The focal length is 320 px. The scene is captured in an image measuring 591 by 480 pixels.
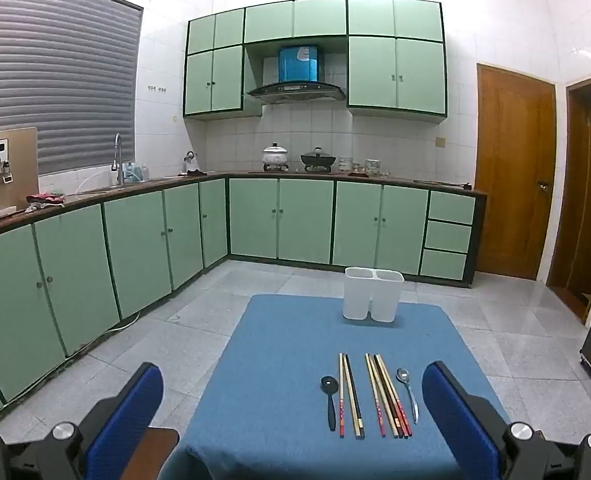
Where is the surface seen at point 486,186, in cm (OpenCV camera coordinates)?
(177.9, -55.3, 253.6)

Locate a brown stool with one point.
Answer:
(143, 466)

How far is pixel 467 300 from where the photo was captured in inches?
81.24

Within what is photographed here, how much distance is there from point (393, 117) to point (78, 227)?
2577mm

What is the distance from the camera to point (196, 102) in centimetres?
268.4

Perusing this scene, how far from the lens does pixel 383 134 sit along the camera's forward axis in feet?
8.931

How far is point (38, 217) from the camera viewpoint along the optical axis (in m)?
1.019

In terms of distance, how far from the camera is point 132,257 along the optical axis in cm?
164.0

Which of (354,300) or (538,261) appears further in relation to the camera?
(538,261)

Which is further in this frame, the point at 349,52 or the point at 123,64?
the point at 349,52

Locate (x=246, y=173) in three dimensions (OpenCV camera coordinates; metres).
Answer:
(-0.411, -0.571, 2.628)

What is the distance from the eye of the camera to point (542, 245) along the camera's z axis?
2.459 meters

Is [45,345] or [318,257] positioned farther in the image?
[318,257]

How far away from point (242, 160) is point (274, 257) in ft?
3.716

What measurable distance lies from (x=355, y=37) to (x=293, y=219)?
5.409 feet

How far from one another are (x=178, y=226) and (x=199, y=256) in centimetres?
38.0

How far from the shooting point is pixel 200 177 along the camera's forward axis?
7.542 ft

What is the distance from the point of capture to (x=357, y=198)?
7.874ft

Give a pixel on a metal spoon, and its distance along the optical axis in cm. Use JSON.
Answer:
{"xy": [409, 392], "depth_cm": 51.9}

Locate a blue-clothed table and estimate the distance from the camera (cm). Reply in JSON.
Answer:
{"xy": [291, 343], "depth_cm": 69.2}

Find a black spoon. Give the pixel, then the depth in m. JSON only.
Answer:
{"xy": [331, 400], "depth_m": 0.505}

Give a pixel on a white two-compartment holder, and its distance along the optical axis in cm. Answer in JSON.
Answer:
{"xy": [373, 295], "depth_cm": 77.9}
